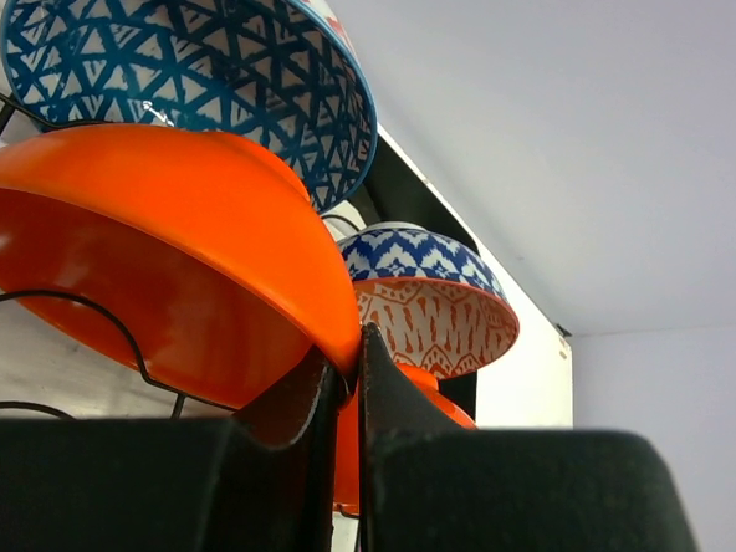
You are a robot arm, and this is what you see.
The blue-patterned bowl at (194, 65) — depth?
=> Somewhere near 20.5 cm.
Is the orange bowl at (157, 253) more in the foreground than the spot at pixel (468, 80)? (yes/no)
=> Yes.
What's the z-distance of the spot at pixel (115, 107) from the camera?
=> Somewhere near 19.5 cm.
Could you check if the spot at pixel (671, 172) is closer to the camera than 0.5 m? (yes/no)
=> Yes.
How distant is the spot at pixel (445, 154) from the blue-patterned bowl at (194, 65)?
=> Looks like 26.3 cm.
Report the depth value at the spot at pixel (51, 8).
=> Its depth is about 14.3 cm.
